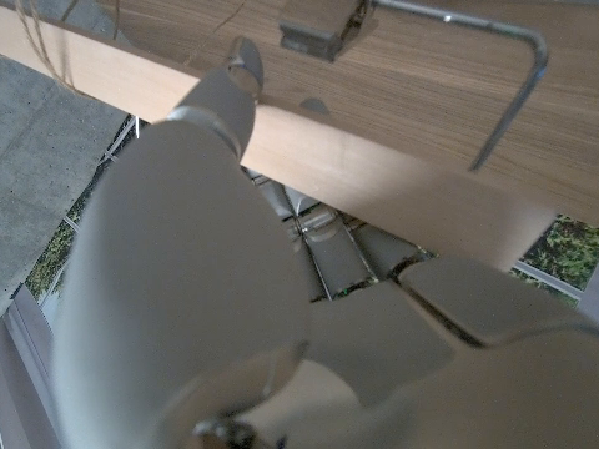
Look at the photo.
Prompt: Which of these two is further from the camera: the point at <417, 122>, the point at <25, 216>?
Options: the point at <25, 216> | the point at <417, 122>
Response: the point at <25, 216>

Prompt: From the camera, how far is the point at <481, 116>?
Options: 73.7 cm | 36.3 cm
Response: 36.3 cm

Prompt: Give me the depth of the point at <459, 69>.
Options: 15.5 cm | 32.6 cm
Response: 32.6 cm

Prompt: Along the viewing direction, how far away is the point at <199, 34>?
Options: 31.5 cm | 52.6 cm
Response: 52.6 cm

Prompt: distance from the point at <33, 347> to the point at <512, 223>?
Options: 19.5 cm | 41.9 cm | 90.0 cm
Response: 90.0 cm

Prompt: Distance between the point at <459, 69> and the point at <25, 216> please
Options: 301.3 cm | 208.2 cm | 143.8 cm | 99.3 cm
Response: 99.3 cm

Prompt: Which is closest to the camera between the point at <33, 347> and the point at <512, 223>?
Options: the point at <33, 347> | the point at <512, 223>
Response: the point at <512, 223>

